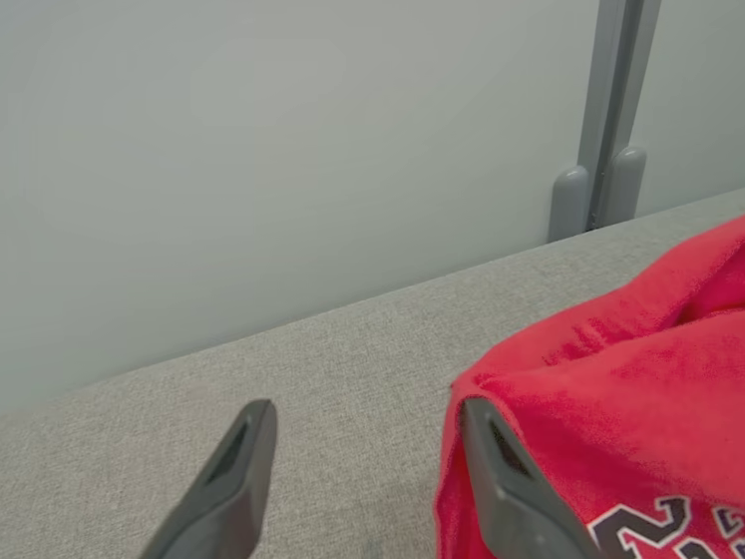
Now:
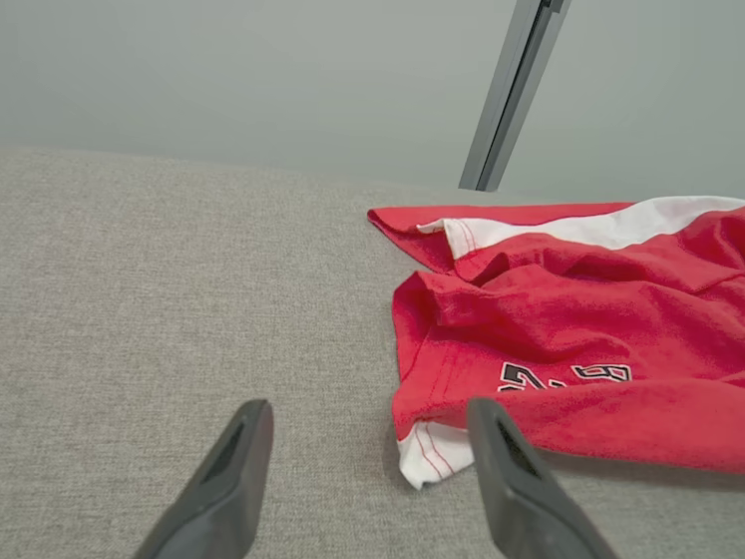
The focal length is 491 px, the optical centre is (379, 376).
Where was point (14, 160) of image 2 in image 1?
[72, 477]
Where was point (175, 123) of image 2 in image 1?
[223, 244]
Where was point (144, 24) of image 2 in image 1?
[148, 156]
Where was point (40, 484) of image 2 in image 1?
out of view
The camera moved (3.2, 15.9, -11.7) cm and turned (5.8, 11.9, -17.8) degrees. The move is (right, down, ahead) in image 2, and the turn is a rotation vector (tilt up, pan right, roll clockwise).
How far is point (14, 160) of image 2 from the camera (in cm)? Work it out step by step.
Match in image 1: (72, 477)
Lens distortion: too large to triangulate
Estimated depth ≈ 31.7 cm
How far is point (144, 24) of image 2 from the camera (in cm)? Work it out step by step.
Match in image 1: (148, 156)
Lens distortion: too large to triangulate
Estimated depth ≈ 49.3 cm
